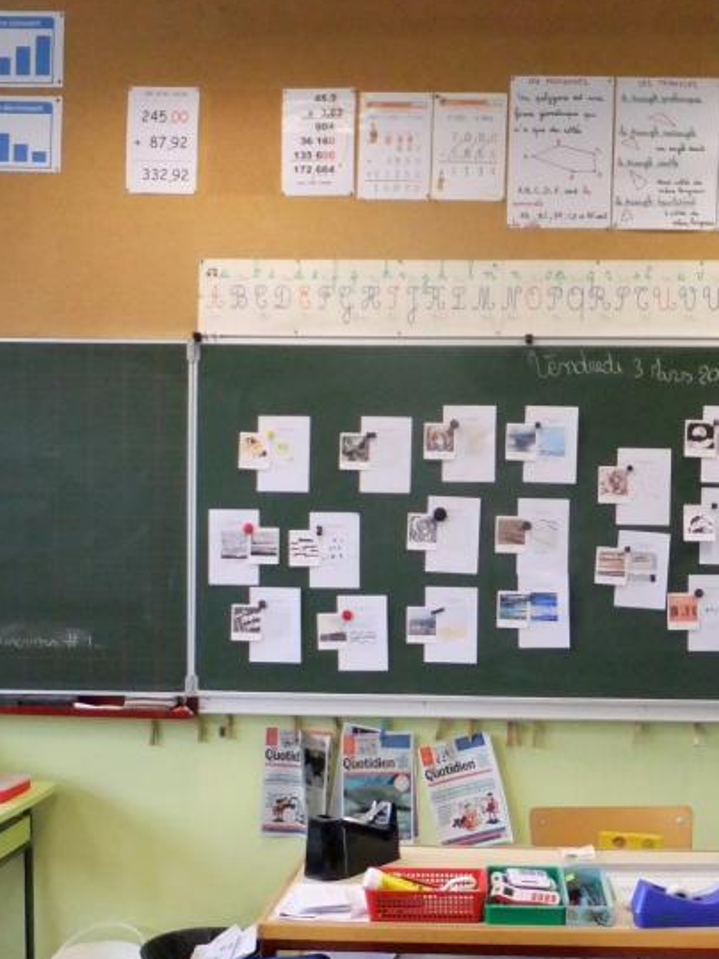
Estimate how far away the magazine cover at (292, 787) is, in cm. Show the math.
Opposite edges: (298, 725), (295, 835)
True size ≈ 33.6 cm
Size in pixels = √((298 − 295)² + (835 − 725)²) = 110 px
Focal length ≈ 1170 px
Distance from the camera = focal length × true size ÷ size in pixels = 1170 × 33.6 ÷ 110 = 357.4 cm
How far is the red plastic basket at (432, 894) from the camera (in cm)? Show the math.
Opposite edges: (364, 894), (486, 894)
True size ≈ 21.2 cm
Size in pixels = 486 − 364 = 122 px
Distance from the camera = focal length × true size ÷ size in pixels = 1170 × 21.2 ÷ 122 = 203.3 cm
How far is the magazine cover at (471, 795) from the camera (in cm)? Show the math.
Opposite edges: (454, 737), (479, 846)
True size ≈ 34.2 cm
Size in pixels = √((479 − 454)² + (846 − 737)²) = 112 px
Distance from the camera = focal length × true size ÷ size in pixels = 1170 × 34.2 ÷ 112 = 357.3 cm
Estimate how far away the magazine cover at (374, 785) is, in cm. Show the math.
Opposite edges: (403, 732), (404, 842)
True size ≈ 33.5 cm
Size in pixels = √((404 − 403)² + (842 − 732)²) = 110 px
Distance from the camera = focal length × true size ÷ size in pixels = 1170 × 33.5 ÷ 110 = 356.3 cm
